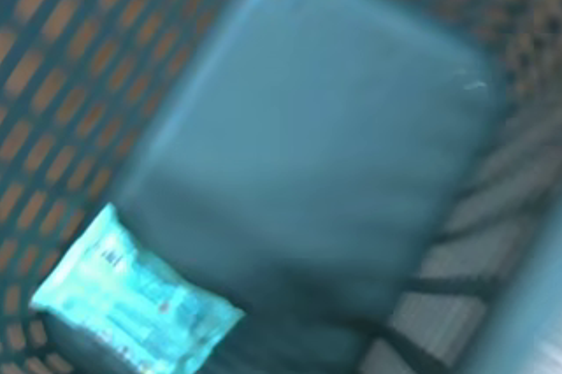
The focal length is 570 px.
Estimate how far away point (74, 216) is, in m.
0.422
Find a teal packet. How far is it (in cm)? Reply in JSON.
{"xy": [158, 322], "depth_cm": 40.0}
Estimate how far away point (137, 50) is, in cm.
38.4
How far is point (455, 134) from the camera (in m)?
0.413
